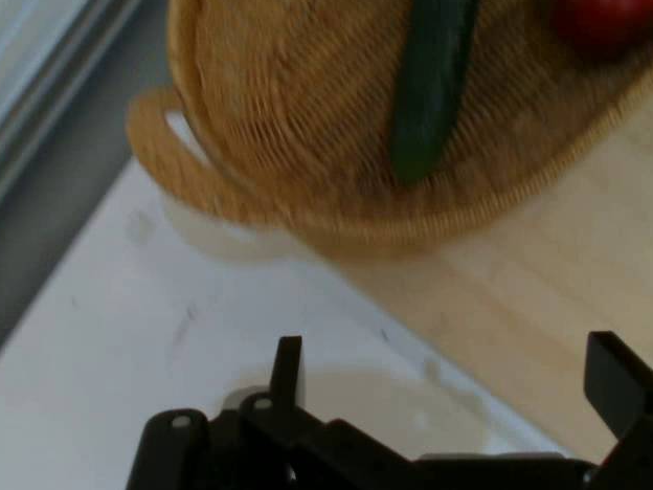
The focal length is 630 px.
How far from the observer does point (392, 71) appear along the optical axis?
41.4 cm

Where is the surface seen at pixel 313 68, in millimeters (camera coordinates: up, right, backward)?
(117, -9, -422)

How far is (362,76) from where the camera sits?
0.417 m

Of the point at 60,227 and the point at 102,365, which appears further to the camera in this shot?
the point at 60,227

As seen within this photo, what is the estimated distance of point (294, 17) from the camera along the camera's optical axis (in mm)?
429

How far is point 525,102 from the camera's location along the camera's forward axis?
1.272 ft

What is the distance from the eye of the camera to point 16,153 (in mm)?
511

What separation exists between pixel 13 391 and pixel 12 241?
0.142 meters

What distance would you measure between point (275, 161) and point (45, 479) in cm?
24.2

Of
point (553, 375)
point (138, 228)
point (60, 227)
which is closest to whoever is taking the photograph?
point (553, 375)

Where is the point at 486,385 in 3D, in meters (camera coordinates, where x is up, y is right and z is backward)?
(-0.078, 0.089, -0.354)

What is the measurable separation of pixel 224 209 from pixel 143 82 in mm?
228

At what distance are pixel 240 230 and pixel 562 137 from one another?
20.2 cm

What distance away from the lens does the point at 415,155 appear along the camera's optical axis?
0.368m

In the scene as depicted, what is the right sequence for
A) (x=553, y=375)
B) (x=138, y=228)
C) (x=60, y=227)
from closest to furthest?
(x=553, y=375) → (x=138, y=228) → (x=60, y=227)

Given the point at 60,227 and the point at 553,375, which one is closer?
the point at 553,375

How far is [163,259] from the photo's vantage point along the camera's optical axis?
414 mm

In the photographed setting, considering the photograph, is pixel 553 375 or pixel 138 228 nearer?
pixel 553 375

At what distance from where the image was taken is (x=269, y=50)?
1.385ft

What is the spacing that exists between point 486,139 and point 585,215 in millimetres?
72

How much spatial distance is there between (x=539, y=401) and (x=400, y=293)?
9.6 cm

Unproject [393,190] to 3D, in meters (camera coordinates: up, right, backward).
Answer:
(0.034, 0.041, -0.388)

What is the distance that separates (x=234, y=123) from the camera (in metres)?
0.400
